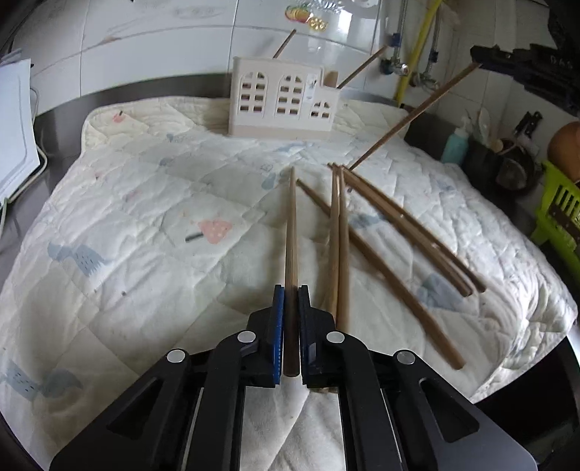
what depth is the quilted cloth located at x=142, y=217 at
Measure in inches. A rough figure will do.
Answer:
~7 inches.
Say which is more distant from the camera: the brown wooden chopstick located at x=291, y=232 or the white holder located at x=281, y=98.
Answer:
The white holder.
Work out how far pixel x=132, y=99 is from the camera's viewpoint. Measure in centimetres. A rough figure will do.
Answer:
~30 centimetres.
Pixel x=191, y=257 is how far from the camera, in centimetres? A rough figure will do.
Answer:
~15 centimetres.
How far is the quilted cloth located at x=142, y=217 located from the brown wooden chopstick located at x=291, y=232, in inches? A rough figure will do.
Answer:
~5 inches.
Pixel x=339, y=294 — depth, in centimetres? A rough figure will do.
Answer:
~14 centimetres.
